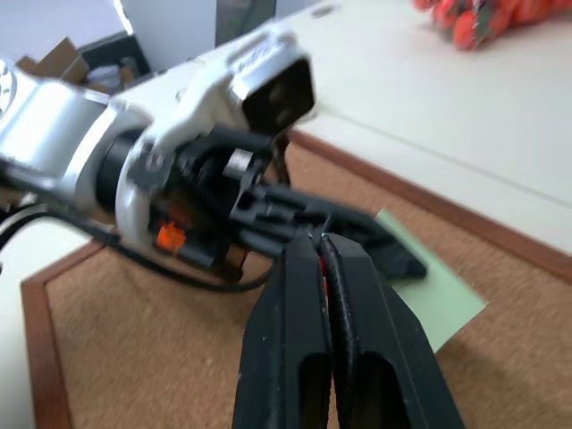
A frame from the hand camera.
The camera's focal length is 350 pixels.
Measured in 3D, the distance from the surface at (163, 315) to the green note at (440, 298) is 17.8 centimeters.
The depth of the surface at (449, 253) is 22.2 centimeters.
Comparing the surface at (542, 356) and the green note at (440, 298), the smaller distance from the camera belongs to the green note at (440, 298).
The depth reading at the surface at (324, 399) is 6.1 centimeters.
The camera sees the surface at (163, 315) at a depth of 23.4 centimeters.
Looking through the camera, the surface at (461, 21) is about 44.2 centimeters away.
